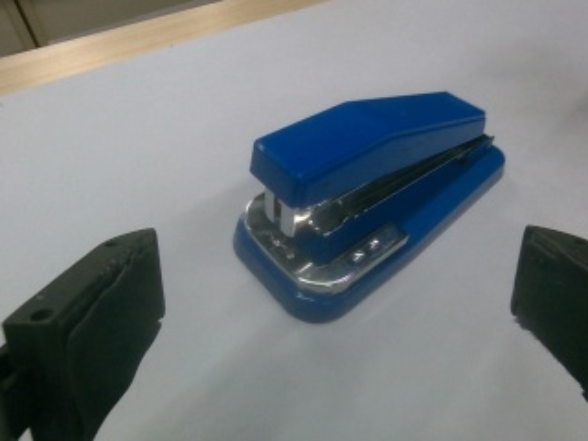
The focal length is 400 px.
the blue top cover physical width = 28 mm
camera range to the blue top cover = 128 mm
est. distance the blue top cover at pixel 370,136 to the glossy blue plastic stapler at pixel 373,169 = 13 mm
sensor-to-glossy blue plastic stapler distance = 136 mm
